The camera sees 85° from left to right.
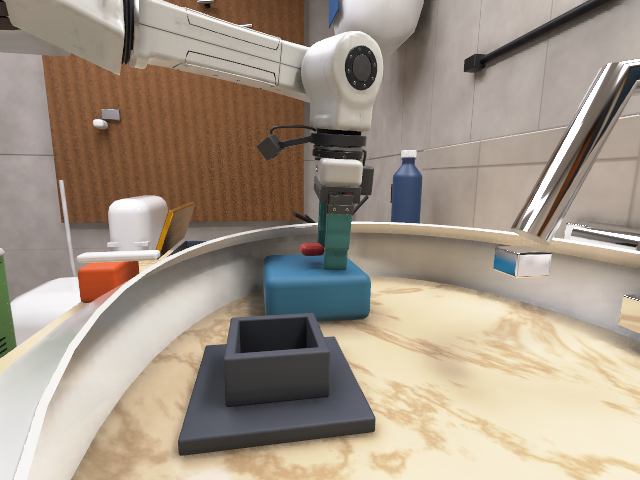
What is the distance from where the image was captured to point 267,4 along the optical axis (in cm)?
222.6

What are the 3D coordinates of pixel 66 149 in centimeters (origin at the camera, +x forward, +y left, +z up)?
(216.4, 156.2, 55.8)

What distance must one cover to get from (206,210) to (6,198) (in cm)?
122.0

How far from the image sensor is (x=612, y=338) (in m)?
0.395

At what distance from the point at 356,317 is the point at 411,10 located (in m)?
1.421

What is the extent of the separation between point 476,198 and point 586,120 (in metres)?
0.453

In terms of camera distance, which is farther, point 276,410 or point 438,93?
point 438,93

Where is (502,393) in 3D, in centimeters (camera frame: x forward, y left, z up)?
(29.1, -15.1, -12.7)

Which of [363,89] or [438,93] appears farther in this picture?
[438,93]

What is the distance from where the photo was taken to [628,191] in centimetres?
41.5

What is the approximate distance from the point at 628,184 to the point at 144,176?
7.902 feet

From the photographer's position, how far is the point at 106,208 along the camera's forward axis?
2.261 meters

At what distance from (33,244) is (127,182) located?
0.743 m

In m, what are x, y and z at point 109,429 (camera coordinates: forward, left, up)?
(0.245, 0.147, -0.132)

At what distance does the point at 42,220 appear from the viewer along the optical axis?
2.270 meters

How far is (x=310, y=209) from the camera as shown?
257.1 cm

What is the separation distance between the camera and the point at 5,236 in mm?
2248

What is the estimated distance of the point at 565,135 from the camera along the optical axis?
0.897 feet

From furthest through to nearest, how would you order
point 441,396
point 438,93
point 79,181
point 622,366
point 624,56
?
point 79,181 → point 438,93 → point 624,56 → point 622,366 → point 441,396

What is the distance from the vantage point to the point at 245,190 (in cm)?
239.7

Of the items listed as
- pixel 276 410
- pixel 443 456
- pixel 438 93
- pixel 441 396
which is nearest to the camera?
pixel 443 456

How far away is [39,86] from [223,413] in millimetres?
2724
